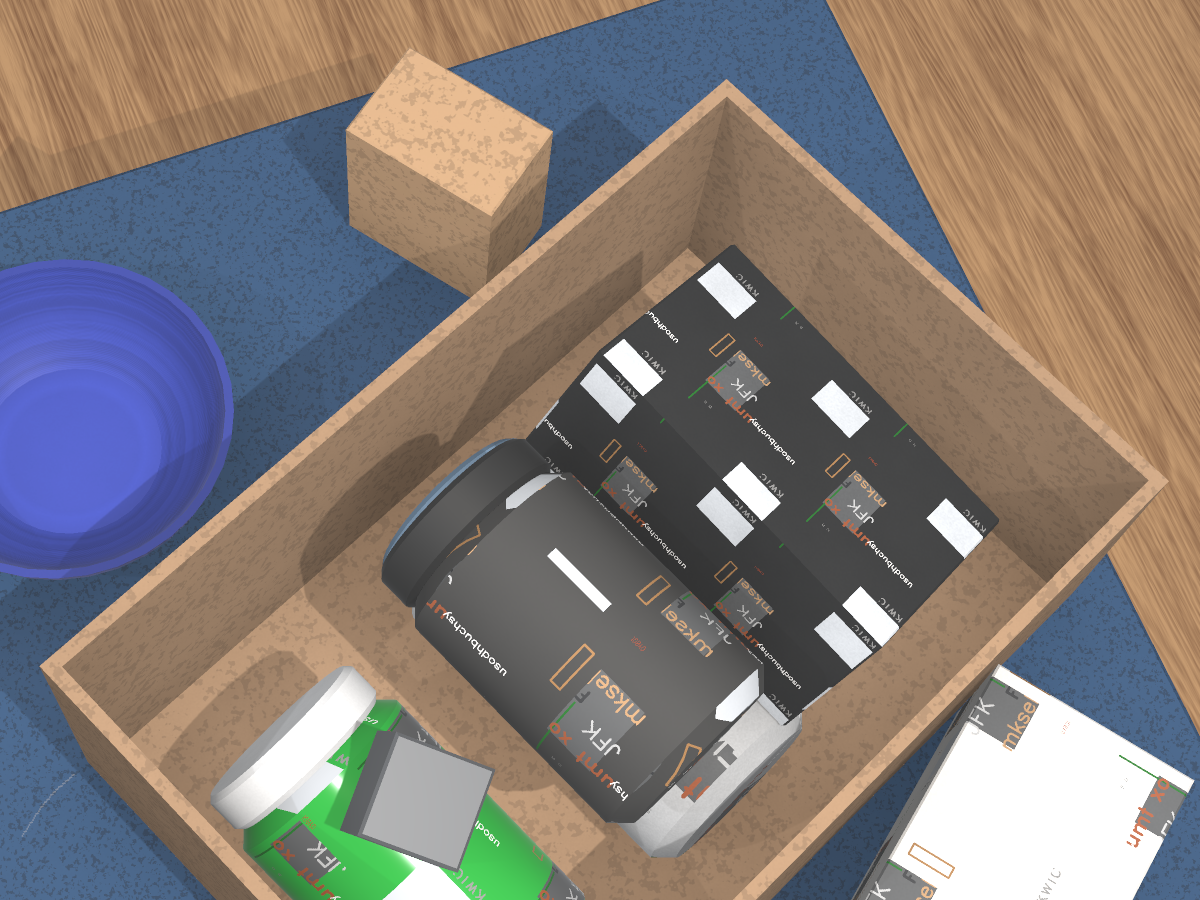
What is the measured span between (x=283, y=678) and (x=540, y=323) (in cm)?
15.5

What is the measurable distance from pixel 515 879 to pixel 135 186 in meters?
0.321

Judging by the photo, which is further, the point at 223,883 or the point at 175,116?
the point at 175,116

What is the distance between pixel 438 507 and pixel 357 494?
0.107 metres

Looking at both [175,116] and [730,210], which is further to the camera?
[175,116]

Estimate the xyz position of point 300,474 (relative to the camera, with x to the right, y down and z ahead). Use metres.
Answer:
(-0.095, 0.008, 0.758)

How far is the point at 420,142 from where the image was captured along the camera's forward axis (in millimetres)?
841

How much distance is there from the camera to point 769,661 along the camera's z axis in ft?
2.516

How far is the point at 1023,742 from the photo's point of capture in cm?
79.1

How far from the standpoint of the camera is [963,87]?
1899 mm

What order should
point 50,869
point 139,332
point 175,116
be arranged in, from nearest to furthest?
1. point 50,869
2. point 139,332
3. point 175,116

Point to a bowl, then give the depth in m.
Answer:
(102, 417), 0.872 m

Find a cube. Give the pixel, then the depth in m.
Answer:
(417, 799), 0.712 m

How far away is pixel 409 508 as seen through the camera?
870mm

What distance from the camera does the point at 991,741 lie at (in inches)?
31.12

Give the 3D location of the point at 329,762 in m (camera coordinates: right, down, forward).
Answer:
(-0.084, 0.097, 0.743)

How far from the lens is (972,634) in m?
0.869

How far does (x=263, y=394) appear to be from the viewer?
885 millimetres

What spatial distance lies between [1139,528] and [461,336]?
3.590 feet
